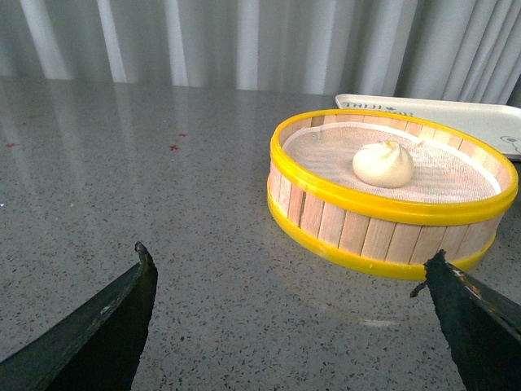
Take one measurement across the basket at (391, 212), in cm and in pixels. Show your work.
True size ~ 18.5 cm
Opposite edges: (270, 165), (499, 222)
Size in the image = sqrt((499 - 270)**2 + (222 - 165)**2) = 236 px
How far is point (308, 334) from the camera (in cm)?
20.2
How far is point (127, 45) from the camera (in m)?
0.68
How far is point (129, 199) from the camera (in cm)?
32.4
